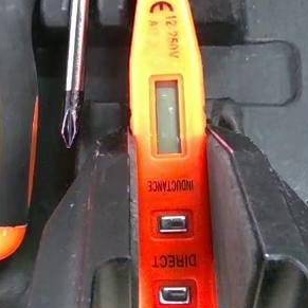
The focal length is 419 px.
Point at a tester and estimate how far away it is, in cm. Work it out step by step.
Position in the image: (166, 119)
Opposite edges: (130, 100), (203, 97)
Size in the image = √((203 - 130)² + (100 - 97)²) = 73 px
Physical size ≈ 1.6 cm
Distance from the camera = focal length · physical size / size in the image = 419 · 1.6 / 73 = 9.2 cm
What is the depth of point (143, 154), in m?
0.09
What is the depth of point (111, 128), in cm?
10.9
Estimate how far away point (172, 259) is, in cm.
8.6
